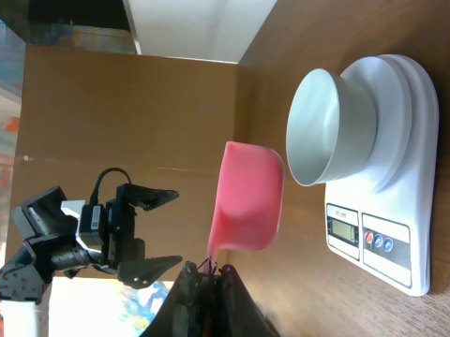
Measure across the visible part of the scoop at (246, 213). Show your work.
True size ≈ 3.9 cm
Endpoints: (241, 250), (257, 146)
Size in the image = √((257 − 241)² + (250 − 146)²) = 105 px
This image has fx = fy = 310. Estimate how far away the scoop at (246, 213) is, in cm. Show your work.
Depth = focal length × true size / size in the image = 310 × 3.9 / 105 = 11.5 cm
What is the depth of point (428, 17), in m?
0.277
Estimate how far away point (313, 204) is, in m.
0.479
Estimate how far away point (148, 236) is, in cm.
110.0
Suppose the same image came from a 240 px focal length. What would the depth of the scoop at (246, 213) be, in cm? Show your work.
Depth = focal length × true size / size in the image = 240 × 3.9 / 105 = 8.9 cm
